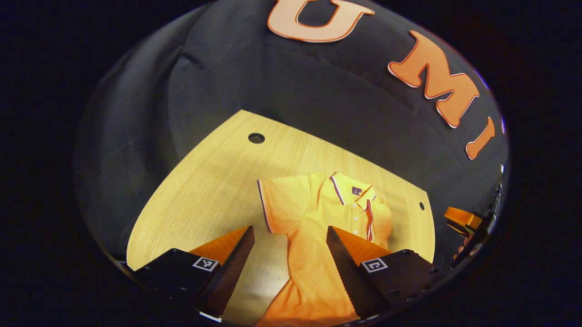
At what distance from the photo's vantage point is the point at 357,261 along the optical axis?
7.4 cm

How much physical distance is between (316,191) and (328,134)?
28.2 centimetres

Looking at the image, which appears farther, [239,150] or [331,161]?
[331,161]

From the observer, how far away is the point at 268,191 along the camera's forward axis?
35.6 cm

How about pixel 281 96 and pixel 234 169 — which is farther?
pixel 281 96

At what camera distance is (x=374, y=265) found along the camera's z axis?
0.061 metres

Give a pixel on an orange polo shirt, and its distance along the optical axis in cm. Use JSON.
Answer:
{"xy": [313, 254], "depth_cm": 26.5}

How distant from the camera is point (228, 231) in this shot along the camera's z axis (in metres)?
0.261

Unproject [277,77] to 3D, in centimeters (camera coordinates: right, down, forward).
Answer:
(-4.5, -34.2, 40.6)

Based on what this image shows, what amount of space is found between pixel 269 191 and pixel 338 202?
0.193 m

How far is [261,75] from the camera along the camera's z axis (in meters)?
0.407

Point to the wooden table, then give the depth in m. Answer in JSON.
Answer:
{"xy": [204, 181], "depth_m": 0.320}

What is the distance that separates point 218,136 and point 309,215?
1.310 ft

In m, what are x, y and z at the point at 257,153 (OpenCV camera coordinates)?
(-0.102, -0.045, 0.433)

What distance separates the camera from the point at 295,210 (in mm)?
340

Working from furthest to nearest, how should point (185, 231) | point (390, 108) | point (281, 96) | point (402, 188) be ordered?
point (402, 188) → point (281, 96) → point (390, 108) → point (185, 231)

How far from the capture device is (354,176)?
0.486 metres

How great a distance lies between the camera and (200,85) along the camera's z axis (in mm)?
390

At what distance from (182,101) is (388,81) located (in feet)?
2.436
